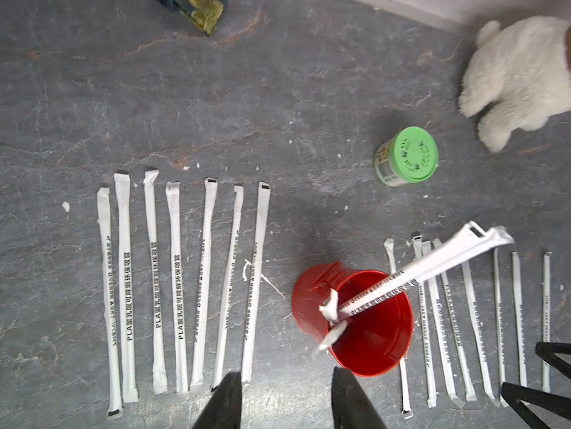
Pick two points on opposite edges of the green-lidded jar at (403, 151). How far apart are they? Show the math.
True size: about 6.3 cm
Opposite edges: (399, 132), (411, 182)
Size in the image = sqrt((411 - 399)^2 + (182 - 132)^2) = 51 px
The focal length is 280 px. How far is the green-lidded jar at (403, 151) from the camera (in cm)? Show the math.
Distance = focal length * true size / size in the image = 280 * 6.3 / 51 = 34.6 cm
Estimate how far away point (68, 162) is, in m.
0.303
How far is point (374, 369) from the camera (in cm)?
26.4
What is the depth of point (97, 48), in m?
0.317
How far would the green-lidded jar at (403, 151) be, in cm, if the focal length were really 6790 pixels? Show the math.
Distance = focal length * true size / size in the image = 6790 * 6.3 / 51 = 838.8 cm
